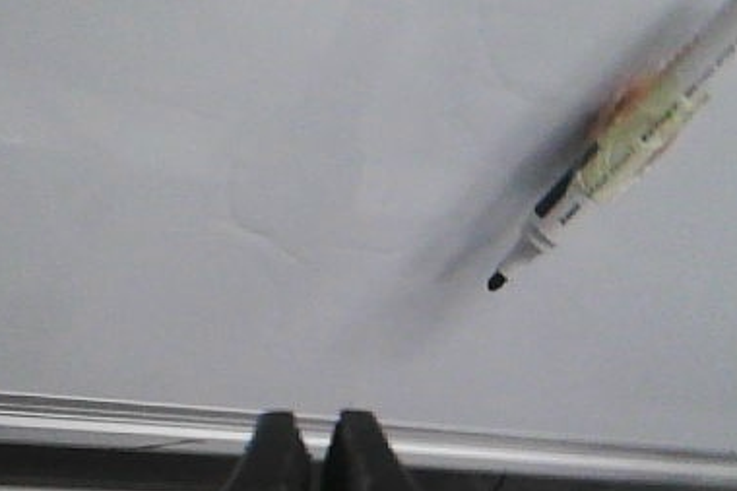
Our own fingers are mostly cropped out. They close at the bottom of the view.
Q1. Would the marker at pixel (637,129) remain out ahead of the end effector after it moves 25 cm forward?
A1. Nope

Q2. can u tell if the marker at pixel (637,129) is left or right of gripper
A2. Confirmed: right.

